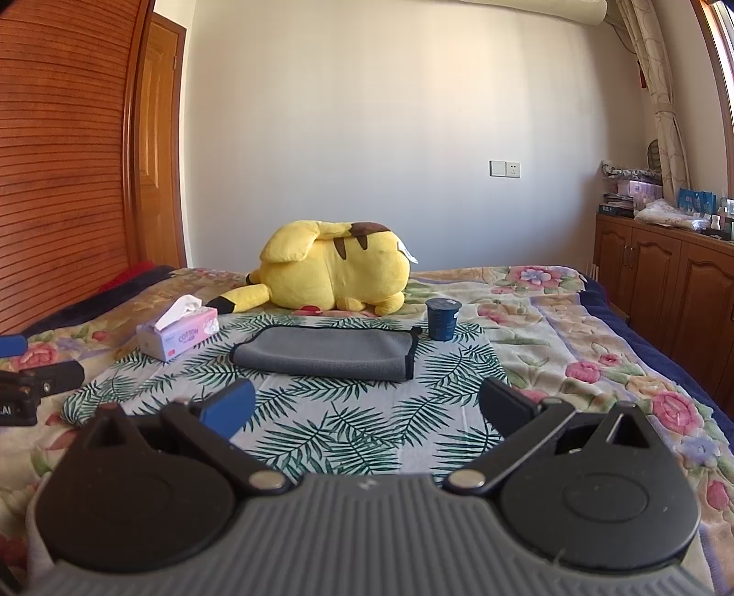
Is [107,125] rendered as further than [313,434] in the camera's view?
Yes

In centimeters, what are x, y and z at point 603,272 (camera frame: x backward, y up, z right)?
(-153.2, 15.5, 128.5)

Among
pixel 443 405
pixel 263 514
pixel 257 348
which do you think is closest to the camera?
pixel 263 514

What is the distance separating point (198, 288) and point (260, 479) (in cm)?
103.5

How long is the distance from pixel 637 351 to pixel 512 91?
155.4cm

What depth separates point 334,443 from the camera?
355 mm

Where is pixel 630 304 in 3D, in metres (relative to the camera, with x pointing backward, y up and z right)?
(-1.275, -0.018, 1.251)

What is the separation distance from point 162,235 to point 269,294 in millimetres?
1378

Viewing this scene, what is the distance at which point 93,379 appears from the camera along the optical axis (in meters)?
0.450

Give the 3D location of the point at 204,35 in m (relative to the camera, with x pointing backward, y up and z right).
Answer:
(-1.514, 1.744, -1.081)

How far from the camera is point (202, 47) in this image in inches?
60.80

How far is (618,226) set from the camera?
53.38 inches

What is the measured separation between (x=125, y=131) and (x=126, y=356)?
0.802 metres

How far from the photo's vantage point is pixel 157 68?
1.366 metres

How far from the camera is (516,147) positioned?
156.1 cm

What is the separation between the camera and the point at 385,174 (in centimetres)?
171.3

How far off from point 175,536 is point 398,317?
77.2 cm

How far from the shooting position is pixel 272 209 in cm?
185.1

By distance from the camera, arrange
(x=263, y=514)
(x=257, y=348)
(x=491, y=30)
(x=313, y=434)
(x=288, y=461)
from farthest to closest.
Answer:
(x=491, y=30)
(x=257, y=348)
(x=313, y=434)
(x=288, y=461)
(x=263, y=514)

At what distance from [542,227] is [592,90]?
92.5cm

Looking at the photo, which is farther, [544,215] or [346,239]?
[544,215]

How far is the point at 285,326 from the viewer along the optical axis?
0.680 meters

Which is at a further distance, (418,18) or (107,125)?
(418,18)
